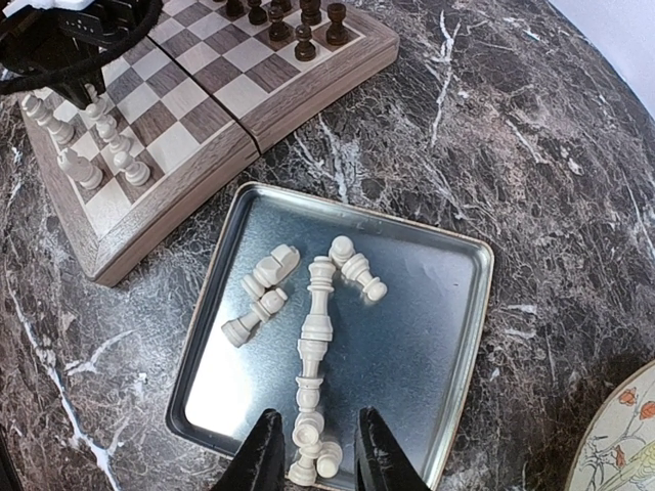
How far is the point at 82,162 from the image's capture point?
7.60 inches

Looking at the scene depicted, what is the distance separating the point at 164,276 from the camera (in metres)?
0.218

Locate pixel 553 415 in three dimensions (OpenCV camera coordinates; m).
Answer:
(0.157, 0.113, 0.179)

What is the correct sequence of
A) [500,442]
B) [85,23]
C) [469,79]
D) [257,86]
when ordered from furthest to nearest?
[469,79] > [257,86] > [500,442] > [85,23]

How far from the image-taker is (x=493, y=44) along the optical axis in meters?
0.264

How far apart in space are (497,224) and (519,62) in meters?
0.172

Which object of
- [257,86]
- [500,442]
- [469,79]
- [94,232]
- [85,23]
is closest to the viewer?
[85,23]

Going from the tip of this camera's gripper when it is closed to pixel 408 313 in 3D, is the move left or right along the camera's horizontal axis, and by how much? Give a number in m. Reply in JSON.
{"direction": "right", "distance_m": 0.054}

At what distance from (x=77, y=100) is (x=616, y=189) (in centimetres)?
43.1

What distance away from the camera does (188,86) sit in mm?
230

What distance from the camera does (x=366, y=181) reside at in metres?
0.230

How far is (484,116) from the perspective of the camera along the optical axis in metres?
0.241

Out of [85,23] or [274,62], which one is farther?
[274,62]

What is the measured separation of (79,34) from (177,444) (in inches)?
9.58

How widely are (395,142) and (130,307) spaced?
21.7 centimetres

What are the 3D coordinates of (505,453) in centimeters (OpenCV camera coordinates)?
(12.0, 13.3, 17.6)

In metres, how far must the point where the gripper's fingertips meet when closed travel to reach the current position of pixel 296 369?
0.108

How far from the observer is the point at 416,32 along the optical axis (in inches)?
10.59

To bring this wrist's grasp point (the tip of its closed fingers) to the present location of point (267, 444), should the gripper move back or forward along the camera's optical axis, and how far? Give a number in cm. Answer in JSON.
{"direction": "back", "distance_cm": 2.1}

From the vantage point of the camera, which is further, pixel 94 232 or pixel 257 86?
pixel 257 86

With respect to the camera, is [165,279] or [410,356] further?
[165,279]

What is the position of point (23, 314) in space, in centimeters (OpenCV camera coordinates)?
(-24.3, 5.6, 21.5)

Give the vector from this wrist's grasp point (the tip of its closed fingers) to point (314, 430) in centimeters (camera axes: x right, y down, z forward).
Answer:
(-0.2, 4.0, 6.6)

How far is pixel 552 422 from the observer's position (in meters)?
0.178

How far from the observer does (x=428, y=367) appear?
0.195 m

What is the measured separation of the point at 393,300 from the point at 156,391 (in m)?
0.162

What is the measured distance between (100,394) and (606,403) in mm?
338
